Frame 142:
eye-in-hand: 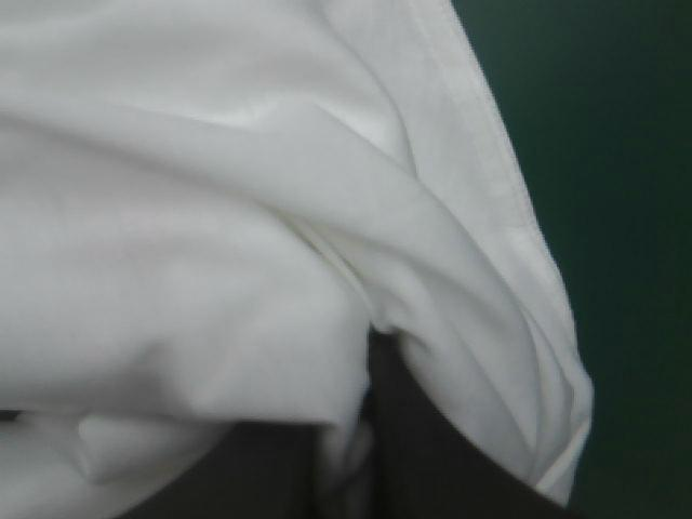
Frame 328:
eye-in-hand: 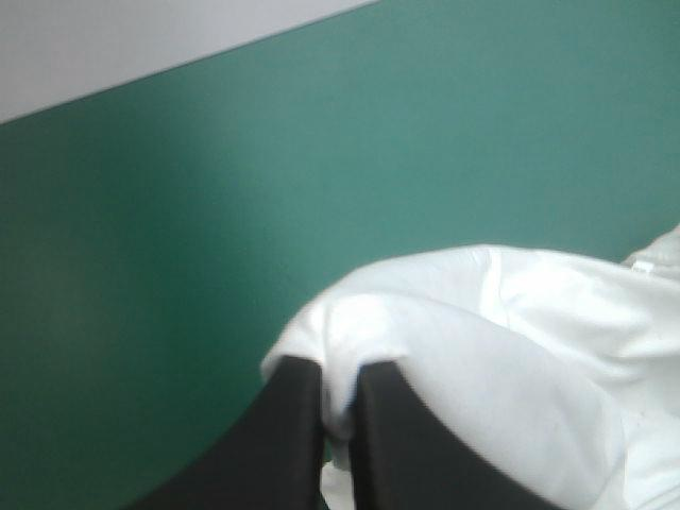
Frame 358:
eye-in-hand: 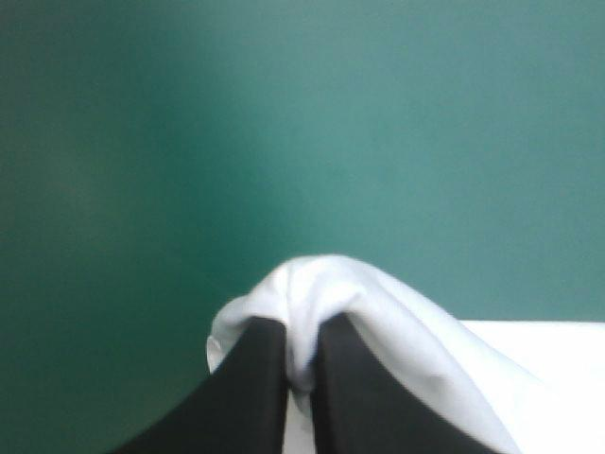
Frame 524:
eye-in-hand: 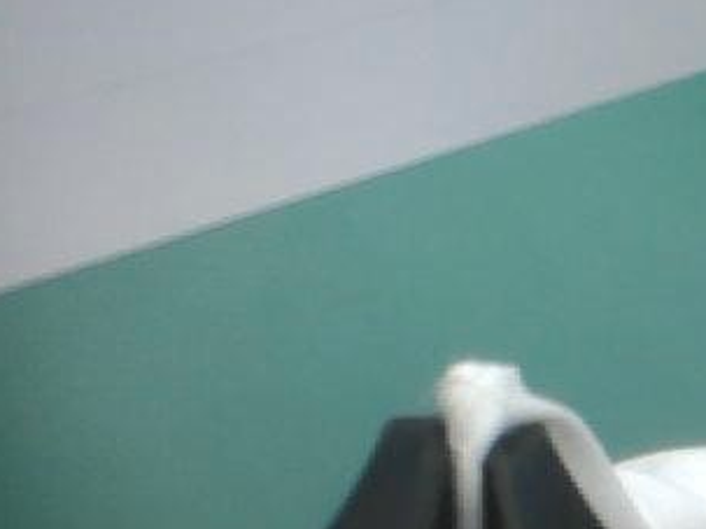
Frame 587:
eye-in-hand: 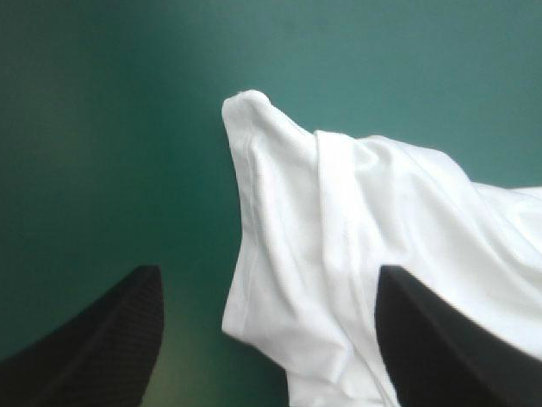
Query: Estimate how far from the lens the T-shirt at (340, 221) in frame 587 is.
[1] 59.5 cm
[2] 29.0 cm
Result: [2]
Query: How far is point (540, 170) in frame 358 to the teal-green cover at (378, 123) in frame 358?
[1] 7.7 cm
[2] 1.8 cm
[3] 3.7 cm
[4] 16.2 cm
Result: [1]
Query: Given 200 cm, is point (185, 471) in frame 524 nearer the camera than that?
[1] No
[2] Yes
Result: [2]
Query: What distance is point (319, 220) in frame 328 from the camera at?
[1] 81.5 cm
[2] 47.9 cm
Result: [2]
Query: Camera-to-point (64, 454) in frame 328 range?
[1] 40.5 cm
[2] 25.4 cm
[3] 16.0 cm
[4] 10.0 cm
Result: [1]
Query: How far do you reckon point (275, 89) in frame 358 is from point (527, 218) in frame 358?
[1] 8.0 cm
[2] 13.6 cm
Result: [2]
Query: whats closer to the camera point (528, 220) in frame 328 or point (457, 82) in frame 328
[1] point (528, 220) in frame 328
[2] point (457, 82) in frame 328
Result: [1]
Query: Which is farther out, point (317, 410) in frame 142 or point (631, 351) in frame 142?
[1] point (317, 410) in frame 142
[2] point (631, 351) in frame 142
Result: [2]
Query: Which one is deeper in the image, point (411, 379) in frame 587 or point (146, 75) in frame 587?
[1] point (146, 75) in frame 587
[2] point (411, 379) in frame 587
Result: [1]
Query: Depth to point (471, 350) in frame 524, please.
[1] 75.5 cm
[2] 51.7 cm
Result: [1]
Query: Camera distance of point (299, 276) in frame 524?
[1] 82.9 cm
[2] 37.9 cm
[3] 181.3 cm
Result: [1]
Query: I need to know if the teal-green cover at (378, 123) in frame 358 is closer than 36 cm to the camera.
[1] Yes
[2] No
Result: [1]
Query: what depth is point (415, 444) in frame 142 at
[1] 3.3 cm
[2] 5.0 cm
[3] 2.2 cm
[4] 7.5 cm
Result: [4]
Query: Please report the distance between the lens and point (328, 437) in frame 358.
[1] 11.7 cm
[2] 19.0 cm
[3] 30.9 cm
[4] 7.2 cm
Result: [4]
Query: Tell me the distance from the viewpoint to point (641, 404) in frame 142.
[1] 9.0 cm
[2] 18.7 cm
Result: [2]
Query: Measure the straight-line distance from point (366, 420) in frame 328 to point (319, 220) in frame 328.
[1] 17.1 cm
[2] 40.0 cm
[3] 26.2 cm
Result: [2]
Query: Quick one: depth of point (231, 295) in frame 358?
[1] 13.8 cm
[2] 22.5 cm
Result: [2]
